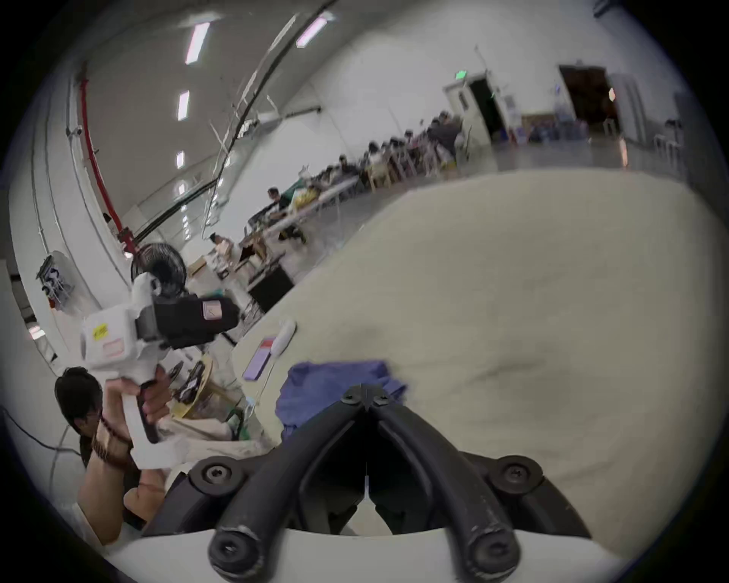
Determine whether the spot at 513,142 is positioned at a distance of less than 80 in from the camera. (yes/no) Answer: no
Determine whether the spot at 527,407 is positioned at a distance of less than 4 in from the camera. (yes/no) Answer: no
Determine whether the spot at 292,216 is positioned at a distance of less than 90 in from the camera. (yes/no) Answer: yes
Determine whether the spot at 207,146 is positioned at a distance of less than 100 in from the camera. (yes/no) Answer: no
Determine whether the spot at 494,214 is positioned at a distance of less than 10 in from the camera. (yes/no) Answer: no
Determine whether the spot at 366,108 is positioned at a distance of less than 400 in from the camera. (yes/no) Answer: yes
